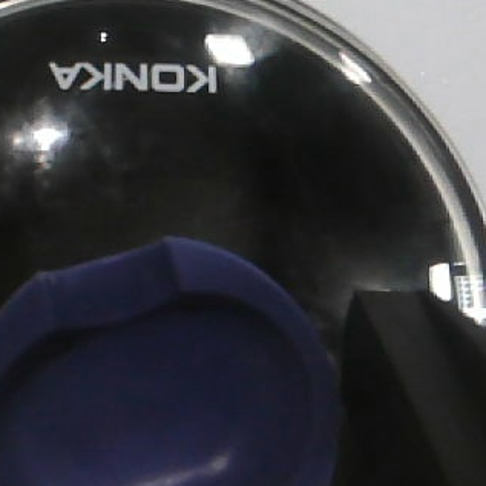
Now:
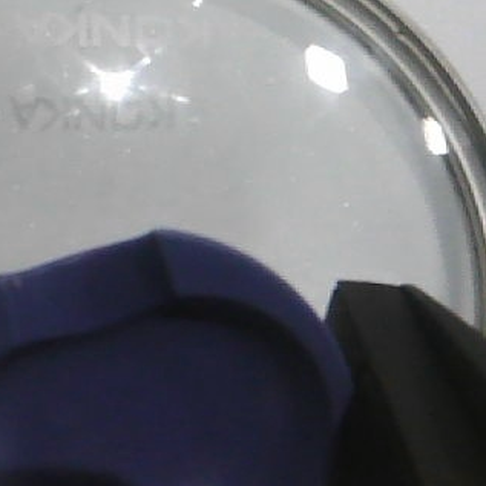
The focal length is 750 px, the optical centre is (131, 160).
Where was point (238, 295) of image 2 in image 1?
on the gripper
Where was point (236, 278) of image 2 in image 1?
on the gripper
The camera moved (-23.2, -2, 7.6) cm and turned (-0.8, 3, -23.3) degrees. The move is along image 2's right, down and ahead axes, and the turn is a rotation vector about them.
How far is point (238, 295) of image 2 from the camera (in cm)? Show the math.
In image 1: it moves with the camera, so can't triangulate
Depth by eye ≈ 8.8 cm
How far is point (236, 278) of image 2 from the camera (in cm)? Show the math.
In image 1: it moves with the camera, so can't triangulate
Depth by eye ≈ 8.9 cm
